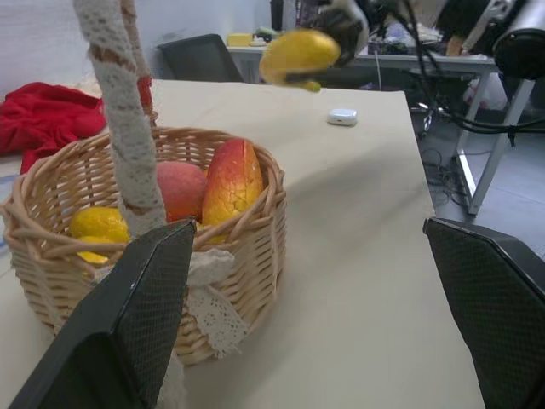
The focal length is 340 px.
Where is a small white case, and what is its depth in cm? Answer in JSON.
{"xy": [341, 117], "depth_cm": 60.6}
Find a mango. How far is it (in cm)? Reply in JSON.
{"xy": [231, 182], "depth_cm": 26.0}
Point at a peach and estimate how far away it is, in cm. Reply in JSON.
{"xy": [180, 190], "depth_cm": 28.4}
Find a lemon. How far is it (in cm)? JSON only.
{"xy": [99, 226], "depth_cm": 26.6}
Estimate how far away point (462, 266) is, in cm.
8.2
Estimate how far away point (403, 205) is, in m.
0.392
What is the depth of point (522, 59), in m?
0.313
